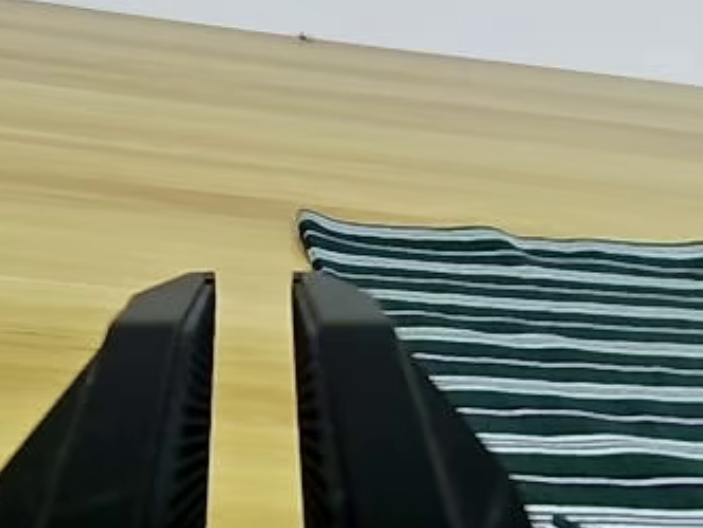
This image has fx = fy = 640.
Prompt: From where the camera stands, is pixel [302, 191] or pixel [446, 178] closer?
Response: Pixel [302, 191].

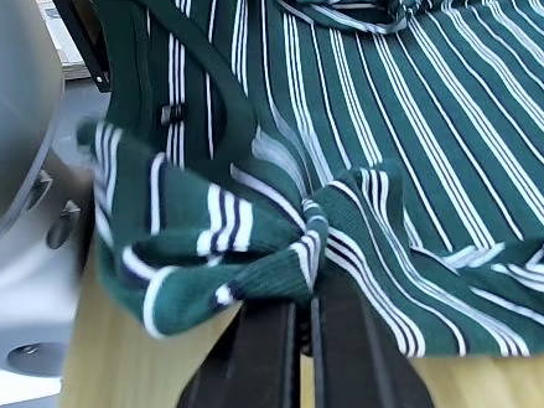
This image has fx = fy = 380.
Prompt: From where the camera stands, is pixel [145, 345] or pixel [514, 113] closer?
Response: Pixel [145, 345].

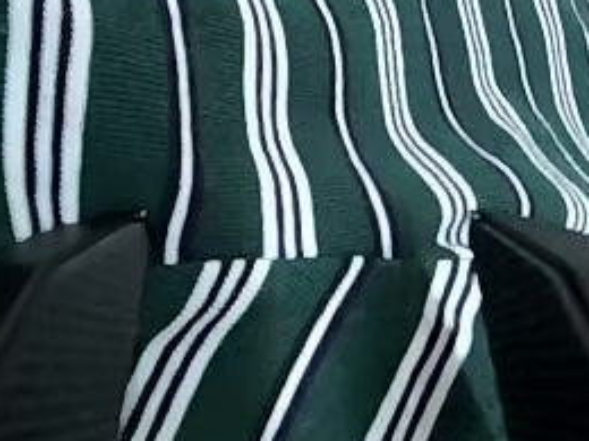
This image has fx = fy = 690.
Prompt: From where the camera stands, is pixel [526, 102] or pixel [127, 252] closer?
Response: Pixel [127, 252].

